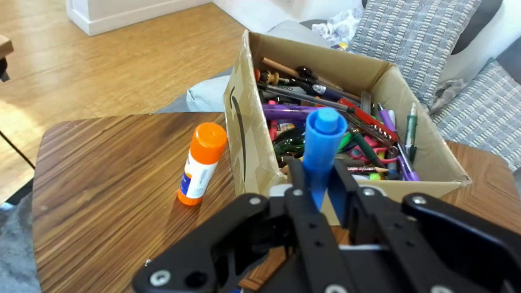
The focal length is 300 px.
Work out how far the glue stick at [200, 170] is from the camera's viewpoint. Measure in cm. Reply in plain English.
In camera coordinates, the glue stick at [200, 170] has a depth of 25.8 centimeters.
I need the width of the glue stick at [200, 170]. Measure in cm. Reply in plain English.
In reality, the glue stick at [200, 170] is 2.5 centimeters wide.
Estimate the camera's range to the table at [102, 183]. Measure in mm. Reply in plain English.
The table at [102, 183] has a depth from the camera of 292 millimeters.
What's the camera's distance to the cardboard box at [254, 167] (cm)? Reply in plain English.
The range from the camera to the cardboard box at [254, 167] is 28.0 centimeters.
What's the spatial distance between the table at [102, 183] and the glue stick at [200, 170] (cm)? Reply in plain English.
A straight line from the table at [102, 183] to the glue stick at [200, 170] would be 10.8 centimeters long.
